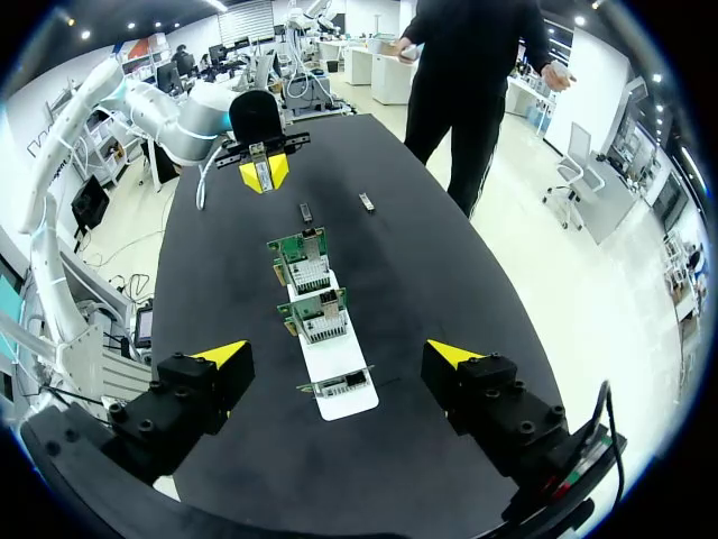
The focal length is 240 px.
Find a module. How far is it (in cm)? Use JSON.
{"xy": [303, 261], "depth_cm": 28.3}
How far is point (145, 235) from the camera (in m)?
1.506
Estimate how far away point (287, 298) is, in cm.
37.1
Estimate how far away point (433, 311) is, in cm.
35.0
